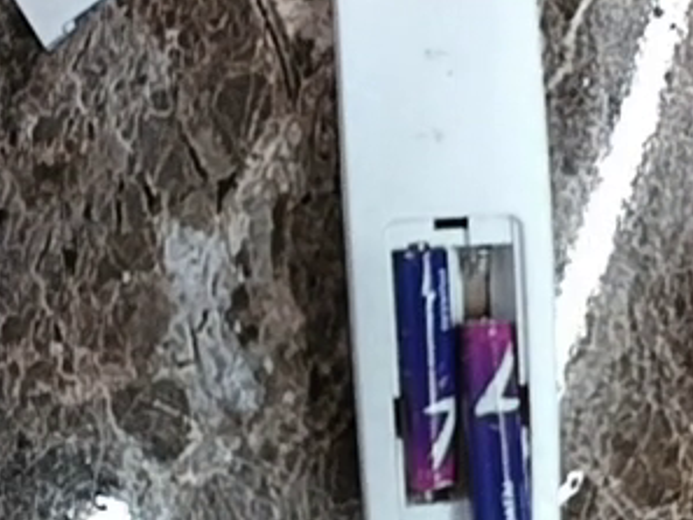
* **pixel 680,47 or pixel 516,136 nearer camera:** Pixel 516,136
* **real distance pixel 635,204 to pixel 299,476:** 0.088 metres
* **depth reading for pixel 57,45:** 0.151 metres
* **pixel 488,371 vs pixel 635,204 nearer:** Pixel 488,371
